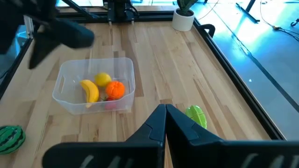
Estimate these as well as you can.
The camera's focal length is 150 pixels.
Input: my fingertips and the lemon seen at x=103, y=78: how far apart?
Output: The fingertips are 37.3 centimeters from the lemon seen at x=103, y=78.
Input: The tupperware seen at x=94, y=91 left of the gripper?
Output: Yes
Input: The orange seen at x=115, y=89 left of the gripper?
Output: Yes
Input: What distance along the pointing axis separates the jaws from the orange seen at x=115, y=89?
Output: That'd be 30.1 centimeters.
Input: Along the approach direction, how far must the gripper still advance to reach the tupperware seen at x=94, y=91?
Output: 29.4 centimeters ahead.
